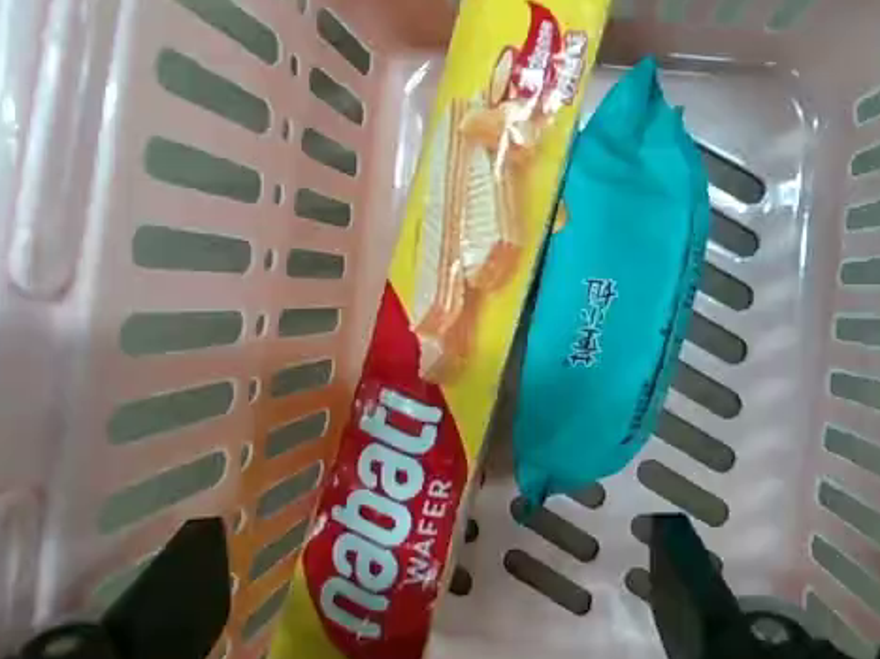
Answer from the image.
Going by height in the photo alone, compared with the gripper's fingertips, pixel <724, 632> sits lower.
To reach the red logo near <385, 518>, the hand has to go left.
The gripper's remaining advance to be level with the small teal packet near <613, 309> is 5.1 centimeters.
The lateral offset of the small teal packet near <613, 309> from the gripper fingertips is 4.4 centimeters right.
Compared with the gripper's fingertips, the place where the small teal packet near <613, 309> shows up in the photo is higher.
